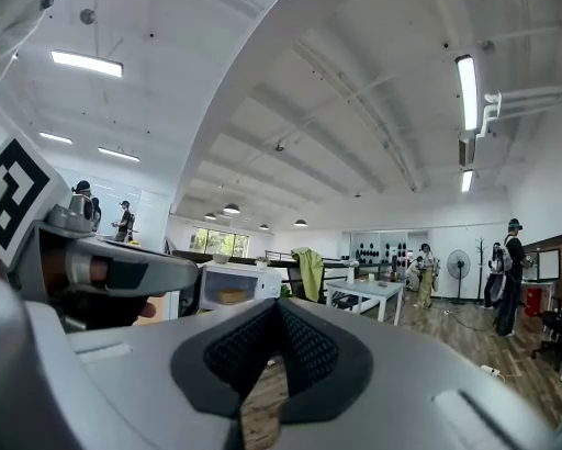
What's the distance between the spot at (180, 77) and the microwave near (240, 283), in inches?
133.7

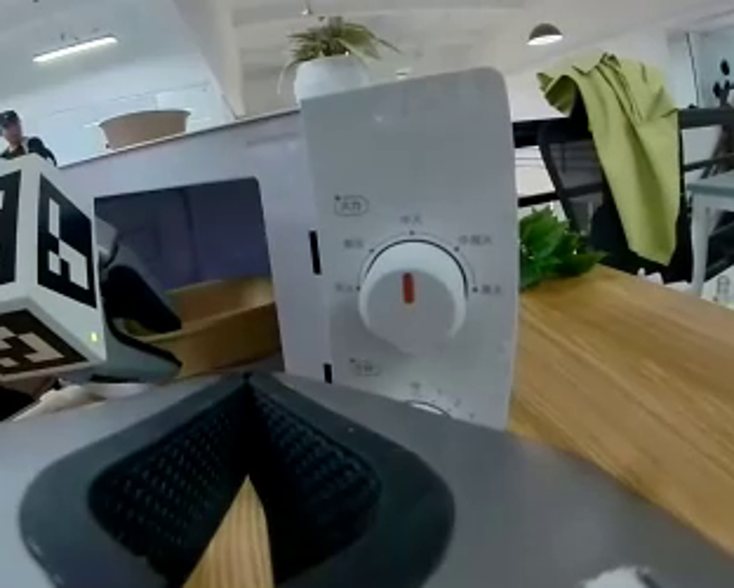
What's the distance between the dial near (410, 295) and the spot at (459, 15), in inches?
276.2

